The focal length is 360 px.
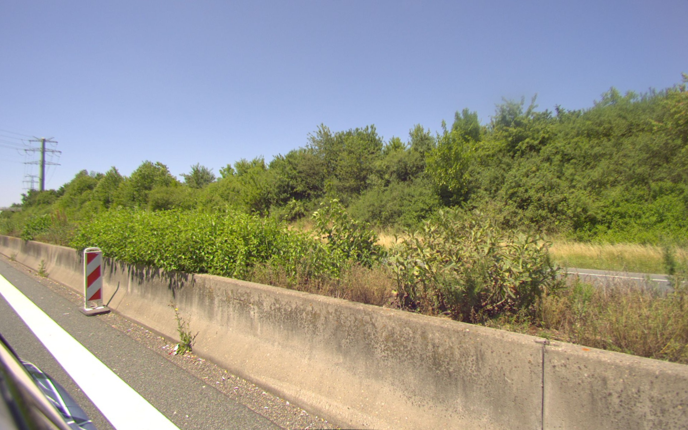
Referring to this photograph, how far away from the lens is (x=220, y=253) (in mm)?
4440

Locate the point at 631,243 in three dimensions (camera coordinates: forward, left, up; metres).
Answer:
(17.88, -14.65, -1.46)

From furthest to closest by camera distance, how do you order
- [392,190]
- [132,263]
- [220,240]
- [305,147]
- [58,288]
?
1. [305,147]
2. [392,190]
3. [58,288]
4. [132,263]
5. [220,240]

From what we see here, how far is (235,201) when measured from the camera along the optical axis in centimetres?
4672

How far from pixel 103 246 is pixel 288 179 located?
116ft

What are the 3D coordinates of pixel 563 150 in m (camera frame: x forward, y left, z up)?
(23.18, -14.60, 3.99)

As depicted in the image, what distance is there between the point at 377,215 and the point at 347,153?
10777 millimetres

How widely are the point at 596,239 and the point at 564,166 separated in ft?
20.3

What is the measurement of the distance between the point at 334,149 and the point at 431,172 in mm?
14227

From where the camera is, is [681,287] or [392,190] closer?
[681,287]

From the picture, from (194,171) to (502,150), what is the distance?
2242 inches

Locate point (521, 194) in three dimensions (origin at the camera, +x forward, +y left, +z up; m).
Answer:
(22.64, -11.59, 1.23)

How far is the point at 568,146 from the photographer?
2420 cm

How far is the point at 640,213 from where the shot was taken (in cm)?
1857

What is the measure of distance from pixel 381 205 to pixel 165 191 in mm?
42690

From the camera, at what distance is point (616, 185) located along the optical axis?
21.5 meters

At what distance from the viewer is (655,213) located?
59.4 ft

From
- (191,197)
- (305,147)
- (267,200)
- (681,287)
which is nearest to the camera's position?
(681,287)

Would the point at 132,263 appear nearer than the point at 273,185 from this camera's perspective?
Yes

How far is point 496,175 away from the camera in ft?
84.5

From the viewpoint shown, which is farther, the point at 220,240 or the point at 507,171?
the point at 507,171

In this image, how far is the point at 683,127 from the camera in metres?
20.0

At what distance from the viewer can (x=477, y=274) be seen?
12768mm
